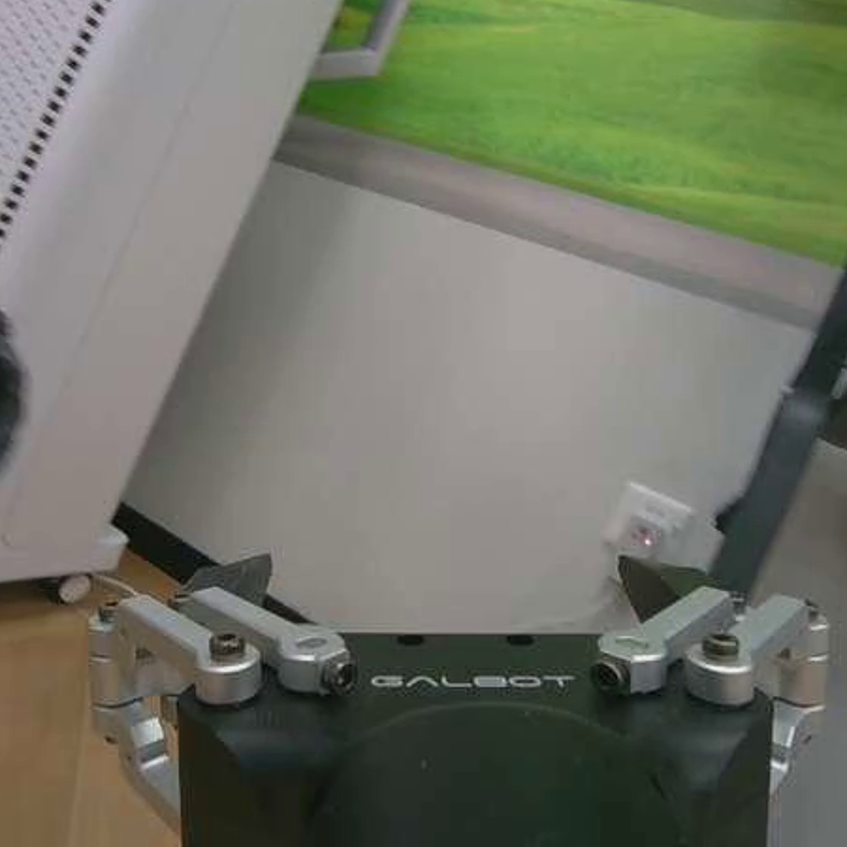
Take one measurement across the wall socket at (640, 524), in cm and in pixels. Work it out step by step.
Real span ≈ 8.4 cm
Endpoints: (614, 512), (679, 542)
Span in the image = √((679 − 614)² + (542 − 512)²) = 72 px
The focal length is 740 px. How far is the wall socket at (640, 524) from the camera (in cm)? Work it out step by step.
Distance from the camera = focal length × real span ÷ span in the image = 740 × 8.4 ÷ 72 = 86.3 cm
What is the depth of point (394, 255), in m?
1.101
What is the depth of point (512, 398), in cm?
100.3
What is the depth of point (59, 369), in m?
0.745
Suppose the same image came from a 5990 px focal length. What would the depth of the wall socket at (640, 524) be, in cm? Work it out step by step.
Distance from the camera = focal length × real span ÷ span in the image = 5990 × 8.4 ÷ 72 = 698.8 cm
